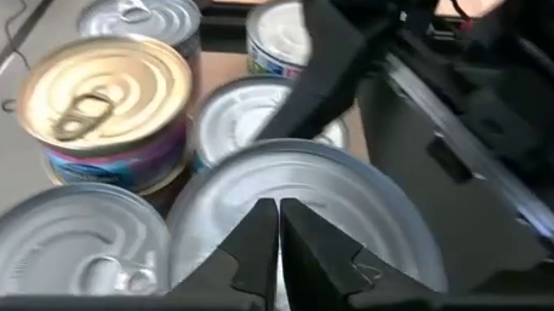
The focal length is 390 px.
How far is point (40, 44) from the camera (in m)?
1.907
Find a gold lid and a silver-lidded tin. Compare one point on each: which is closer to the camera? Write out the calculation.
Gold lid: pixel (107, 88), depth: about 20.1 cm
Silver-lidded tin: pixel (277, 32), depth: about 27.2 cm
Comparison: 20.1 < 27.2
Answer: gold lid
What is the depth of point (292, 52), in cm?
25.9
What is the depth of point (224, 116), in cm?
21.6
